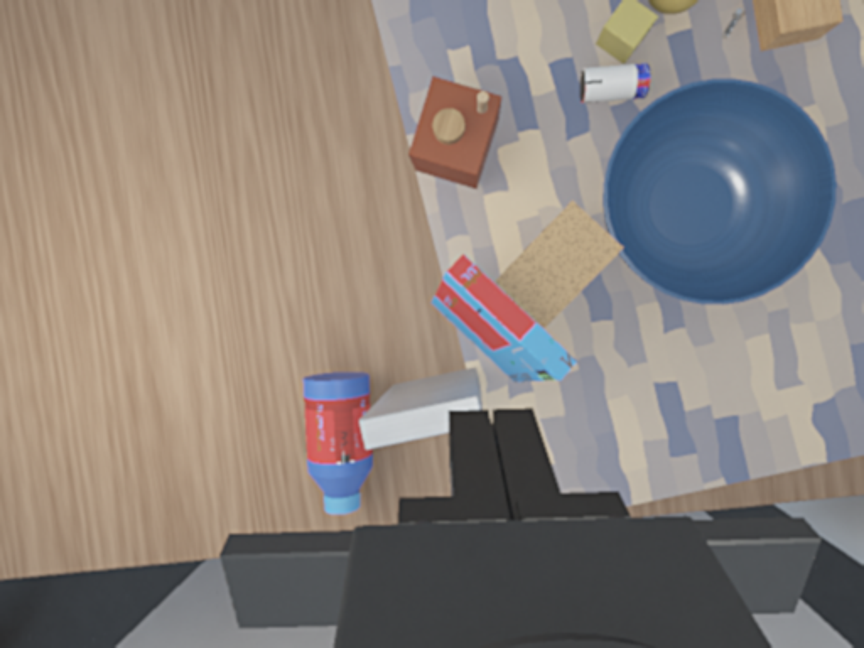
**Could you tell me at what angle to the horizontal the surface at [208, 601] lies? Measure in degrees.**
Approx. 90°

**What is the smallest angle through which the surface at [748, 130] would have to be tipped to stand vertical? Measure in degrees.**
Approx. 42°

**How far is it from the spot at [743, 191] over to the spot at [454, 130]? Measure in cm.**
Approx. 24cm

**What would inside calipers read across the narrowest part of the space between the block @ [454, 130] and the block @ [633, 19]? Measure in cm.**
Approx. 10cm

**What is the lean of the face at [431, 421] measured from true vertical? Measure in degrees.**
Approx. 90°

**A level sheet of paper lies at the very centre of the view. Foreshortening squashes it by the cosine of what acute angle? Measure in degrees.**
Approx. 5°

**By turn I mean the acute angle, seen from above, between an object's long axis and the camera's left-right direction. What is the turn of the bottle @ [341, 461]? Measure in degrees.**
Approx. 88°

